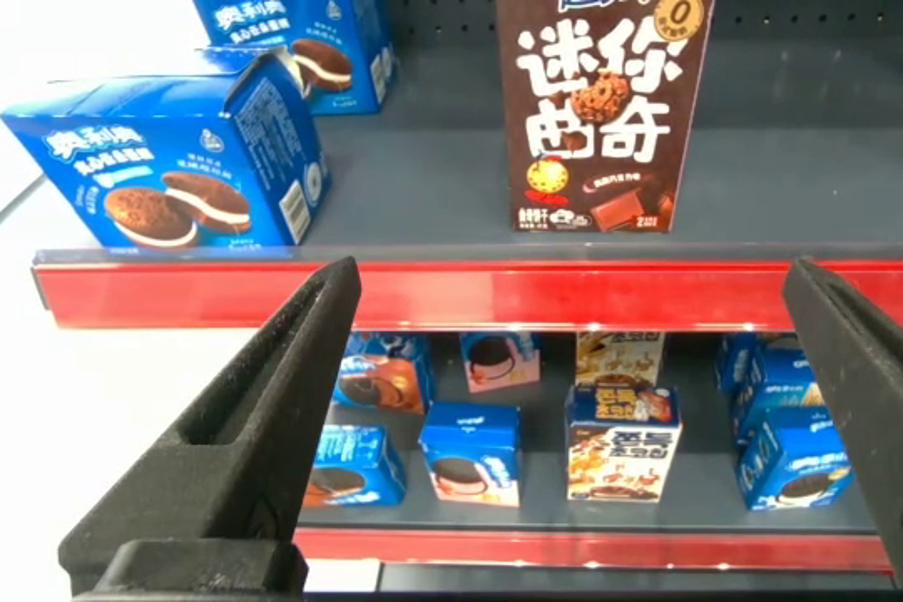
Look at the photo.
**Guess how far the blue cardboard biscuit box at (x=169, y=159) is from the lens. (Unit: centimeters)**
approximately 25.6 centimeters

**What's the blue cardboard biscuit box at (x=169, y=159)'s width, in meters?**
approximately 0.086 meters

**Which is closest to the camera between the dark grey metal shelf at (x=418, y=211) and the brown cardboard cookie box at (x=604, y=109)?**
the brown cardboard cookie box

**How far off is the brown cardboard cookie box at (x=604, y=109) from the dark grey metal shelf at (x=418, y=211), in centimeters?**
approximately 12.7 centimeters

